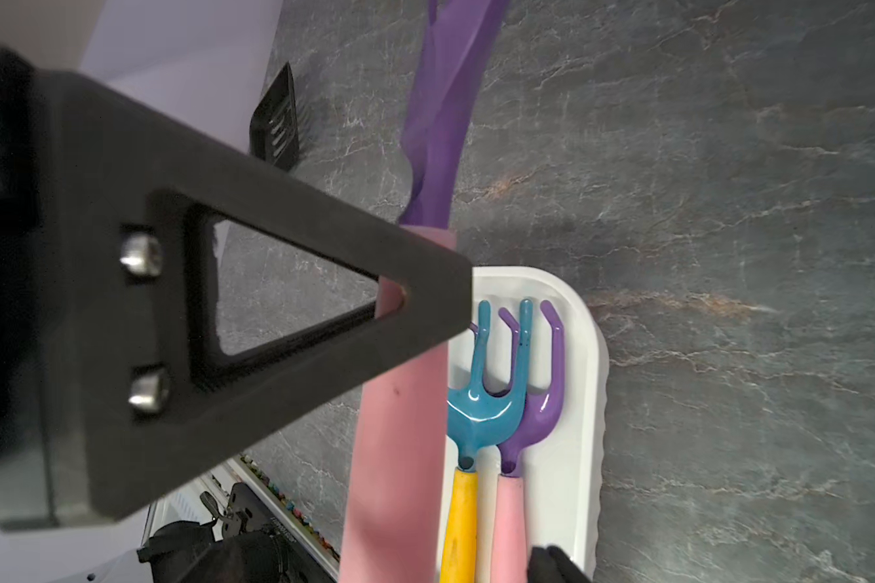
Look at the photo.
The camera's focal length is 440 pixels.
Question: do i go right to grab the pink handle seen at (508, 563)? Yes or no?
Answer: Yes

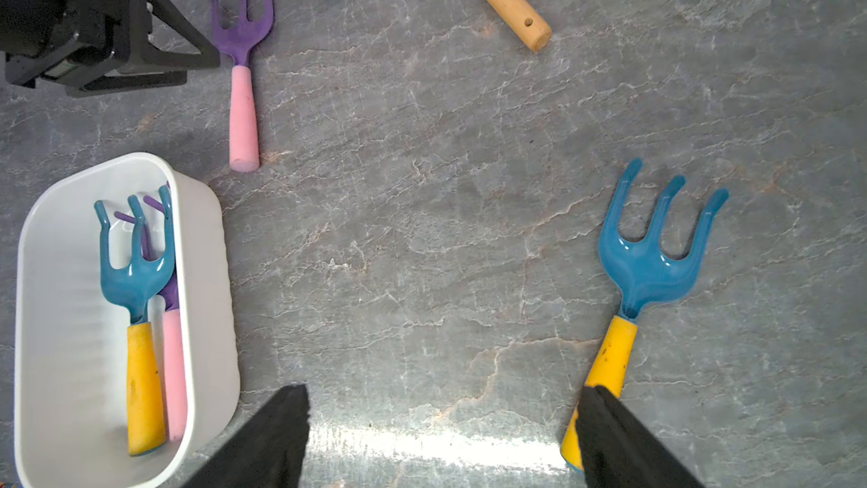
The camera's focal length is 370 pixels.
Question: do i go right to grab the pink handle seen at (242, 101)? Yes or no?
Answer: No

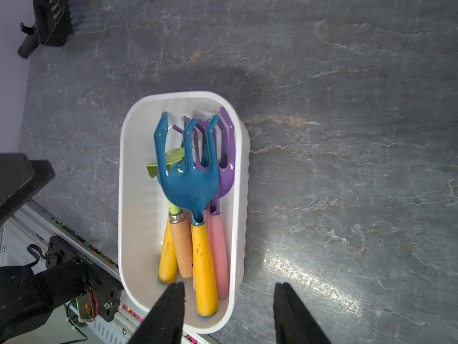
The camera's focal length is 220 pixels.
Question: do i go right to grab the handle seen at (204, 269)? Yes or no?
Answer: No

